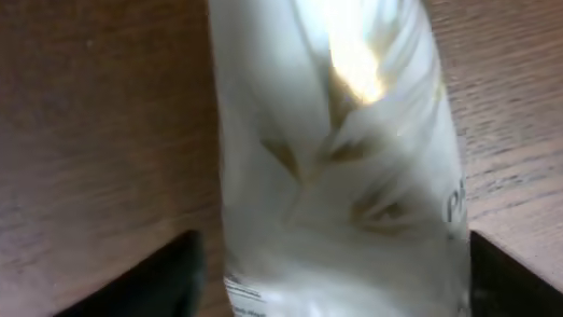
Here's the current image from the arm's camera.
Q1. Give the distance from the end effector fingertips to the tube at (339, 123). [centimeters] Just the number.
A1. 4

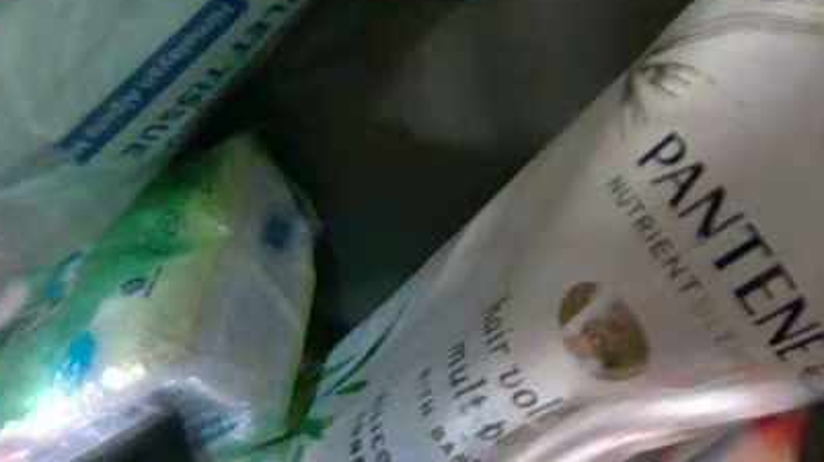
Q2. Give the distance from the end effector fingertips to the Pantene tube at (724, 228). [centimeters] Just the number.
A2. 5

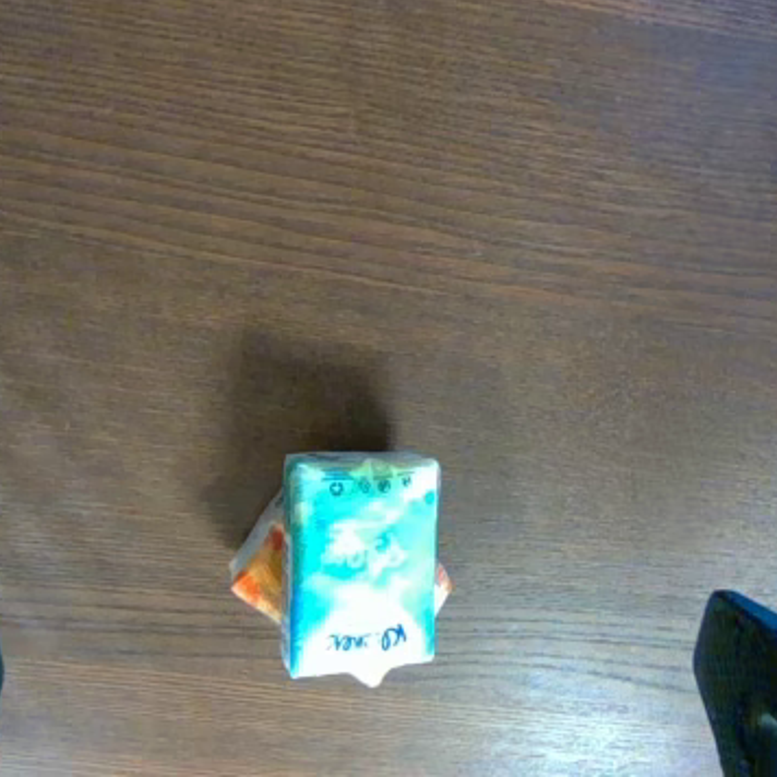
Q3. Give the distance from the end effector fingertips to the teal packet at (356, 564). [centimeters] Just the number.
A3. 15

